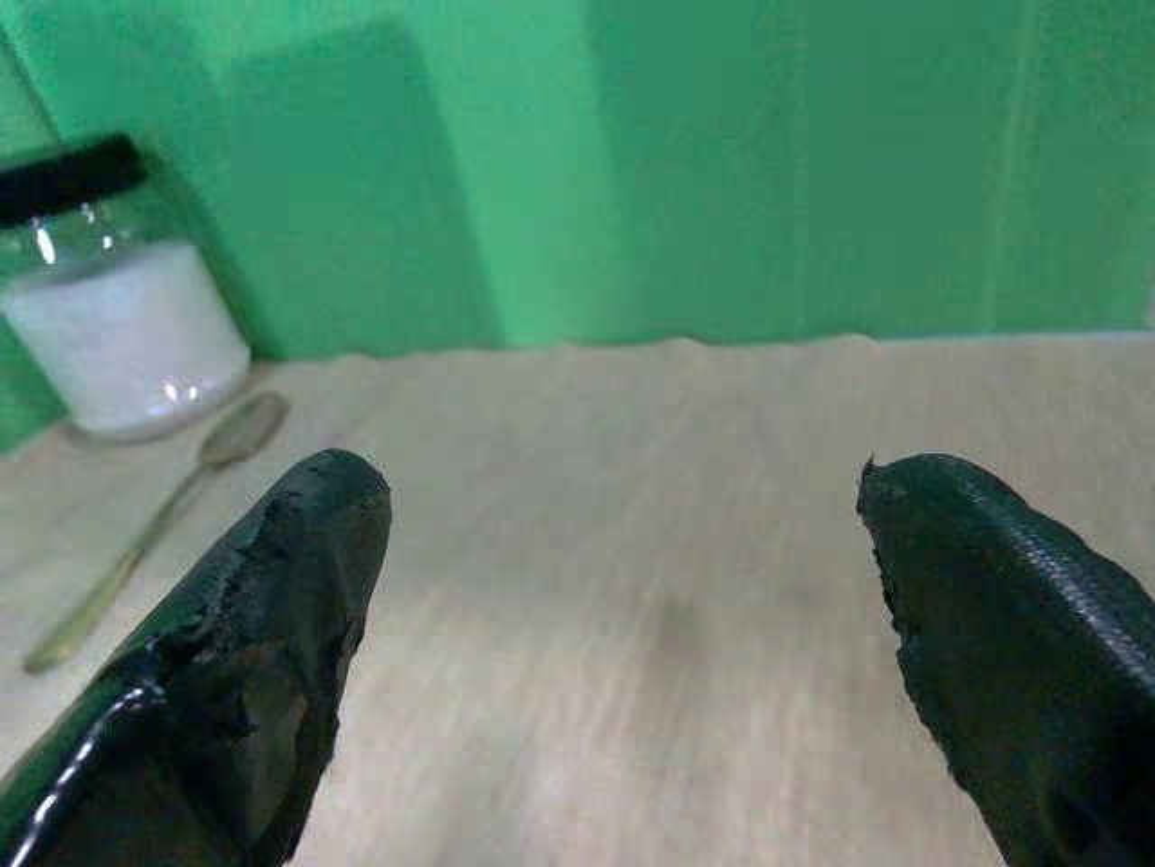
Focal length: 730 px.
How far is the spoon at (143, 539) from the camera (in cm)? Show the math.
True size ≈ 19.2 cm
Endpoints: (24, 669), (277, 394)
Size in pixels = √((277 - 24)² + (669 - 394)²) = 374 px
Depth = focal length · true size / size in pixels = 730 · 19.2 / 374 = 37.5 cm
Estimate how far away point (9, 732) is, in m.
0.258
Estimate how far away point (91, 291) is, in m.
0.398
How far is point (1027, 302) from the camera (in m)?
0.311
